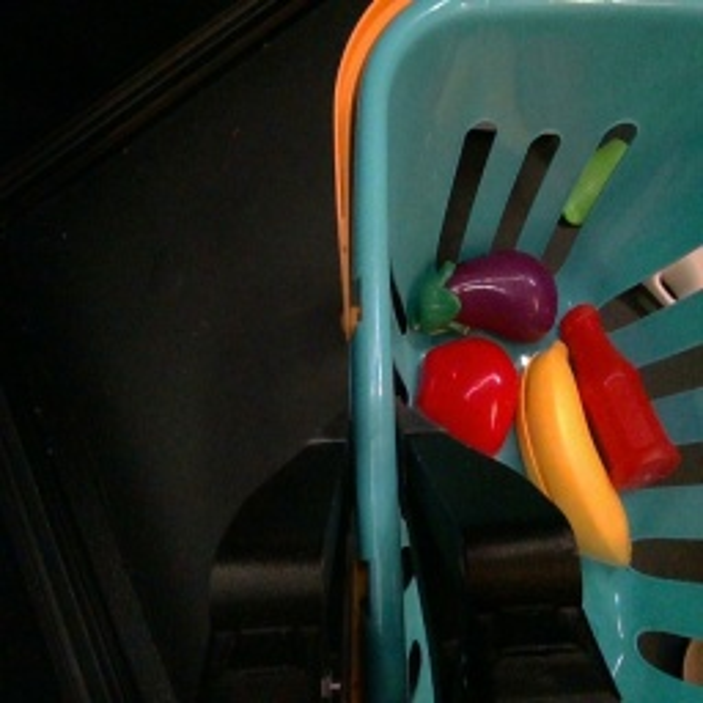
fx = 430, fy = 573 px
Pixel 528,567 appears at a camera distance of 7 cm.
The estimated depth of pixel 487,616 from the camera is 7 cm.
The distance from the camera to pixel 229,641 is 7 cm.
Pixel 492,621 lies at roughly 7 cm from the camera.
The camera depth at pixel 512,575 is 7 cm.
